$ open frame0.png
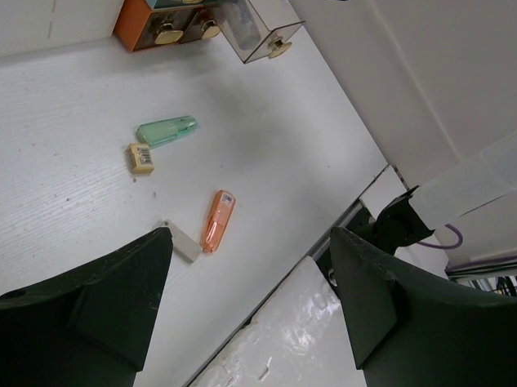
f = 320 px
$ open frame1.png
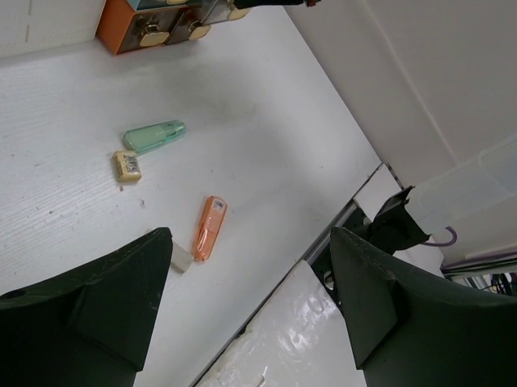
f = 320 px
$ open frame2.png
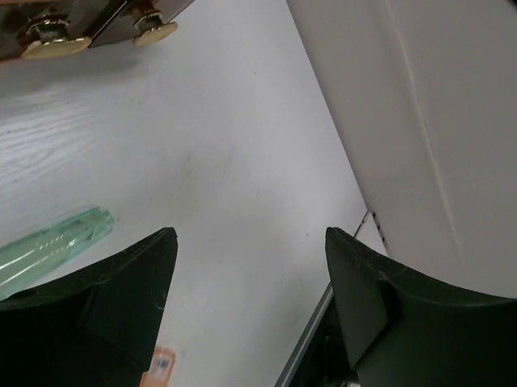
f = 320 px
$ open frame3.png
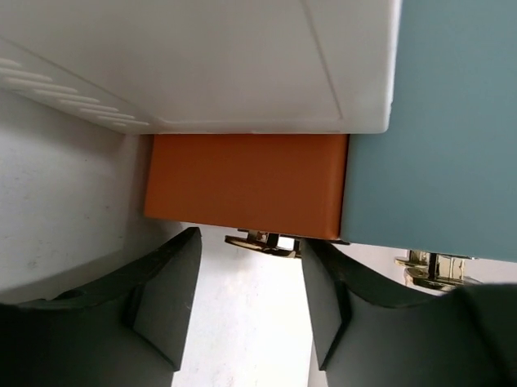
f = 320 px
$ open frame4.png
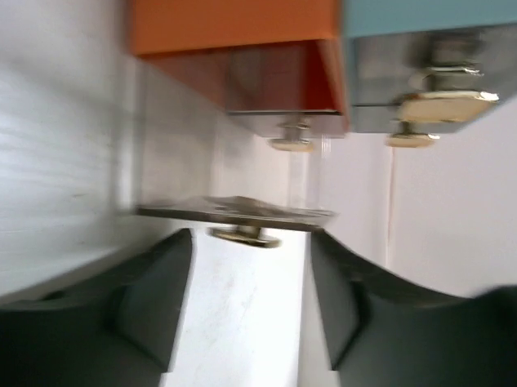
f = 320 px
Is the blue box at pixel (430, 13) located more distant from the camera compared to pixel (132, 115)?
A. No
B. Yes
A
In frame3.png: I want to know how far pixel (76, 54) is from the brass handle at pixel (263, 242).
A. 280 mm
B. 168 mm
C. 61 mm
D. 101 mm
D
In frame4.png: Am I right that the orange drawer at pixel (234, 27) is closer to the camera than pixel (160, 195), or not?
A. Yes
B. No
A
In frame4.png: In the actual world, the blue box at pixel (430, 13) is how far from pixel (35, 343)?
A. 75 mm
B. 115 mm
B
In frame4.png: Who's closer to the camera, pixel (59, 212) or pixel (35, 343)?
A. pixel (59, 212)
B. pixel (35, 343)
B
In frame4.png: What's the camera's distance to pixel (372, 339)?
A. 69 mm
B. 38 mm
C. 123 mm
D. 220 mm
A
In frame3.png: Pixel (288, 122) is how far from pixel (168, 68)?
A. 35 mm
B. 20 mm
A
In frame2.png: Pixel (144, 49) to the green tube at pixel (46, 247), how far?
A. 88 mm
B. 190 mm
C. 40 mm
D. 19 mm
B
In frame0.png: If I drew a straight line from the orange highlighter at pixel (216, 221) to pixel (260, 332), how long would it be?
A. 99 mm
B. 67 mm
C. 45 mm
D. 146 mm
D
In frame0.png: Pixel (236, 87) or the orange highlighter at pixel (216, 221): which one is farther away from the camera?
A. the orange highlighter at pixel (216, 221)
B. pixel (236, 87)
B
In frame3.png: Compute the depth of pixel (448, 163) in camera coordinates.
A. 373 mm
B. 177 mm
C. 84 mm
C
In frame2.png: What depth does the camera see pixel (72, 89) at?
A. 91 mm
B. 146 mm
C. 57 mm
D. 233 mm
D
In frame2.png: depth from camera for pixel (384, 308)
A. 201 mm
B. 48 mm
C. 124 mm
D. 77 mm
D
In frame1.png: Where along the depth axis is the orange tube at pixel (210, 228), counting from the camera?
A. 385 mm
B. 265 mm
A
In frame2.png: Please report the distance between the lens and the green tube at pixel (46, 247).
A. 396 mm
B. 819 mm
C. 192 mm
C
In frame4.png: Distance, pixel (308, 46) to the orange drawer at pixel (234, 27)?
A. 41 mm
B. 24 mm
B
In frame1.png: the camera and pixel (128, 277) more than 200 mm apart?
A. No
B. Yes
A
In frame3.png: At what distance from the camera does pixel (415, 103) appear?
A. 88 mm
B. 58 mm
A
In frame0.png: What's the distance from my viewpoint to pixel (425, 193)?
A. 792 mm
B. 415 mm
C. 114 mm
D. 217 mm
B
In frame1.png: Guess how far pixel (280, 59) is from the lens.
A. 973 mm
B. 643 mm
B
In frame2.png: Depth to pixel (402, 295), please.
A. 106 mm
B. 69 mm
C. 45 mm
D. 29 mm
B
